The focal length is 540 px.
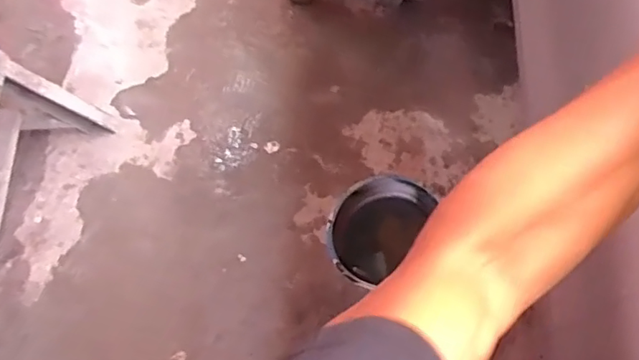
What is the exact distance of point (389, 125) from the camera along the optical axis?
1.552 m

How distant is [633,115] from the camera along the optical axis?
25.7 centimetres

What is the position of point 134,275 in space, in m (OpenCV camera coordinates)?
(-0.539, 0.284, 1.671)

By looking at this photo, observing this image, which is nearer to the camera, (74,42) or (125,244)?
(125,244)

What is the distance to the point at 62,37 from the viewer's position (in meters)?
1.840

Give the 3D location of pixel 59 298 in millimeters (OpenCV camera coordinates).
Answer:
(-739, 343, 1648)

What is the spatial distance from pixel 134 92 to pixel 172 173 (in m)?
0.329

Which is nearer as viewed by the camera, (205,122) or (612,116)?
(612,116)

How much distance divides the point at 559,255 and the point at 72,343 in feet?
5.729

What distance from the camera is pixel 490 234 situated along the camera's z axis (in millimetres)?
259

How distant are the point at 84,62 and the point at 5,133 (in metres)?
0.335

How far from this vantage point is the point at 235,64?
65.15 inches

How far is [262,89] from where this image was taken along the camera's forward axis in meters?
1.652

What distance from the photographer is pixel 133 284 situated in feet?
5.536

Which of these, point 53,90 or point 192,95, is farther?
point 192,95

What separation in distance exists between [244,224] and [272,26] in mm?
609

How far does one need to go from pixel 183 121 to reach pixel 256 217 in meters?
0.371

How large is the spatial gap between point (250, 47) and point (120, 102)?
1.479 ft

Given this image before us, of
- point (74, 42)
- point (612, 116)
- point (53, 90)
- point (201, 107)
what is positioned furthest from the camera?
point (74, 42)

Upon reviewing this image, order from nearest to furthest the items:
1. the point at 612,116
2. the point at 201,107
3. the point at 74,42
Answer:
the point at 612,116, the point at 201,107, the point at 74,42

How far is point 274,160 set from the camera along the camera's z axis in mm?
1587

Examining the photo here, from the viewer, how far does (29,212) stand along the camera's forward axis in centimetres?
171.0

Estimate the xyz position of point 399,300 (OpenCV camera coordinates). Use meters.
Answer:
(0.039, 0.058, 0.256)
